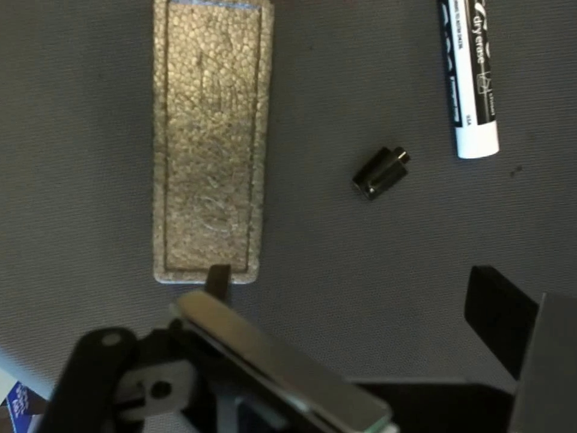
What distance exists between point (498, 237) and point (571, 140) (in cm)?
6.3

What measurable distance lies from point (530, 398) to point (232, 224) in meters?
0.146

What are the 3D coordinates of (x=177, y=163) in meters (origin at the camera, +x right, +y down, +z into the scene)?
(-0.051, -0.024, 0.198)

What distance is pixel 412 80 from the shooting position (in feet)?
0.738

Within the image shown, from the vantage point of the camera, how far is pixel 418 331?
10.47 inches

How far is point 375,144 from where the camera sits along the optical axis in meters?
0.232

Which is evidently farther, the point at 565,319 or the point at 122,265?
the point at 122,265

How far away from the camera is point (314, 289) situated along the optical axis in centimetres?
25.1

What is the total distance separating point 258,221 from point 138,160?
0.069m

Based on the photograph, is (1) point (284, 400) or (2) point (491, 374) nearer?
(1) point (284, 400)

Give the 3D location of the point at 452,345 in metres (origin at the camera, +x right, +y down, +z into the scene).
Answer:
(0.099, 0.078, 0.272)

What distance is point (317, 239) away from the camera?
243mm

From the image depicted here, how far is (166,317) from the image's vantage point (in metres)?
0.243

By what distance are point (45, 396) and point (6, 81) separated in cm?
17.1

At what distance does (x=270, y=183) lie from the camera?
0.760ft

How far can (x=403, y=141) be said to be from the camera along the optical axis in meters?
0.233

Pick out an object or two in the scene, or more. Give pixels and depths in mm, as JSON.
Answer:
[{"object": "dark seat", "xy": [32, 181], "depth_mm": 216}, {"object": "black label", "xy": [483, 67], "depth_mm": 217}, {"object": "eraser", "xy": [208, 138], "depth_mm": 197}]

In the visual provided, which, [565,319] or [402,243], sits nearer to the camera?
[565,319]
